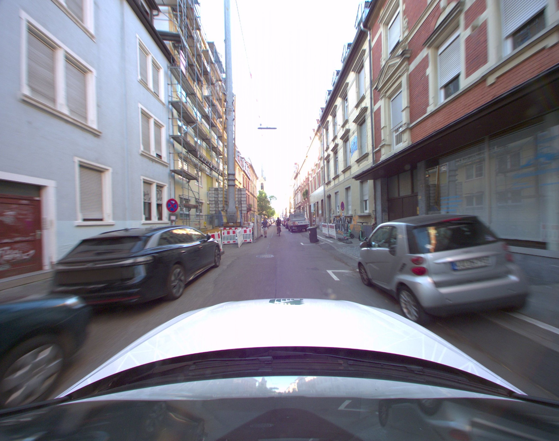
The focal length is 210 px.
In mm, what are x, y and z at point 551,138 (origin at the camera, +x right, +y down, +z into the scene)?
(5299, -1572, 4135)

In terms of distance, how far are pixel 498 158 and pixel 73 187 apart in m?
12.6

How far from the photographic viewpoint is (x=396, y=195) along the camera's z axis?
33.1ft

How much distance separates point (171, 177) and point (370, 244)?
1226cm

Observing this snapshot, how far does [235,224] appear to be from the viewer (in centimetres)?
1720

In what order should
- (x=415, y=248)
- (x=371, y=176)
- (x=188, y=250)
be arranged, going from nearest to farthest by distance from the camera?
(x=415, y=248), (x=188, y=250), (x=371, y=176)

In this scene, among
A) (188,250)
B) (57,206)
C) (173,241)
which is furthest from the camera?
(57,206)

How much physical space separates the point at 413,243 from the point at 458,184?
5.46 meters

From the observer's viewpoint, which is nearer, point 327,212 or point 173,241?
point 173,241

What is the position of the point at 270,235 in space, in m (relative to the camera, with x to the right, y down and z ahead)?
(-1.19, 1.57, 19.92)

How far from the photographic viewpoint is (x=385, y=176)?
10568 millimetres

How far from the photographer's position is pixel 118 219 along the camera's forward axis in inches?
341

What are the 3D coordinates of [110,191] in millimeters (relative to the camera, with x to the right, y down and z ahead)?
(-6840, -1091, 8297)

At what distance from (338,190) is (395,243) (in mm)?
15701

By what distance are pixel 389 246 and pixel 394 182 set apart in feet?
25.8

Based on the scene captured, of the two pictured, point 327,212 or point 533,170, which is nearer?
point 533,170

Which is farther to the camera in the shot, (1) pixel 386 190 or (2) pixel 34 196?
(1) pixel 386 190

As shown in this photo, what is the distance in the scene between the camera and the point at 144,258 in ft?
12.0

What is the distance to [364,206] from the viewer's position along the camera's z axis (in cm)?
1347

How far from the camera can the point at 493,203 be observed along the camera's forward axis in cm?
573

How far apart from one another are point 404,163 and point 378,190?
3290 millimetres

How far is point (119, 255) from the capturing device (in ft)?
11.4

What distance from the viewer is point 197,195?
1732cm
